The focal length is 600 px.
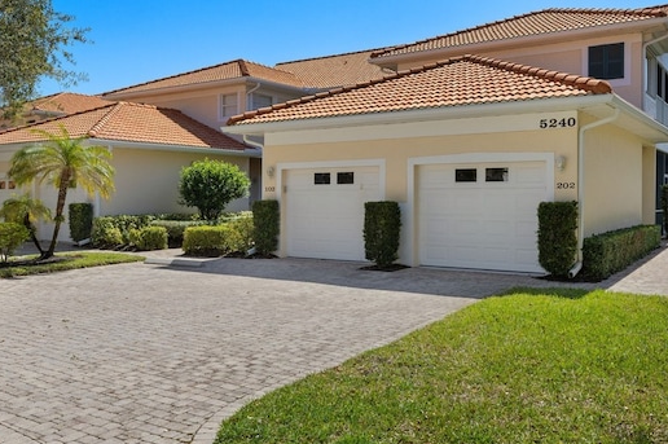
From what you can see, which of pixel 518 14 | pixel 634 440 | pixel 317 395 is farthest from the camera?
pixel 518 14

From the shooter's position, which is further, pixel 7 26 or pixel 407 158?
pixel 407 158

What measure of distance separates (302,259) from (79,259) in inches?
223

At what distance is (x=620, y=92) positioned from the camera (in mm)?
16687

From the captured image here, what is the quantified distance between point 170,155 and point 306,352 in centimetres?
1672

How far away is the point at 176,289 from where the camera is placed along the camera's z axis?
1132 cm

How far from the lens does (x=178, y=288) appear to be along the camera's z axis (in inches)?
452

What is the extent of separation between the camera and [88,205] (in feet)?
63.9

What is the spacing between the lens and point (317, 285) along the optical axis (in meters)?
11.5

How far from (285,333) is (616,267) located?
8.32 m

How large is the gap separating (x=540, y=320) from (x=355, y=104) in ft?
26.4

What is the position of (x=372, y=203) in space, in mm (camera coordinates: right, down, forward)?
(860, -411, 13475)

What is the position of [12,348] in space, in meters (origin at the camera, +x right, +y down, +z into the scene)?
(-3.77, 1.48, 7.07)

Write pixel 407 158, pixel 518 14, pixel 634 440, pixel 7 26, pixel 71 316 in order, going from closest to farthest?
pixel 634 440 → pixel 71 316 → pixel 7 26 → pixel 407 158 → pixel 518 14

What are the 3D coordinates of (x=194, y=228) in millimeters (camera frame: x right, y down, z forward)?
(-3868, 176, 16655)

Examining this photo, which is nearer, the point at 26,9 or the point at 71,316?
the point at 71,316

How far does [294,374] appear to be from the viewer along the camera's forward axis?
595 centimetres

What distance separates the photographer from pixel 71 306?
9.71 m

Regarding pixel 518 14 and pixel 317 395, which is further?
pixel 518 14

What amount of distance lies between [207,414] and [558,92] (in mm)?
9278

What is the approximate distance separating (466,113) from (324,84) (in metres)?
17.2

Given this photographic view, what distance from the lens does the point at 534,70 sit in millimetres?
13070

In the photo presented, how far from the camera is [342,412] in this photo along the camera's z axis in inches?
187
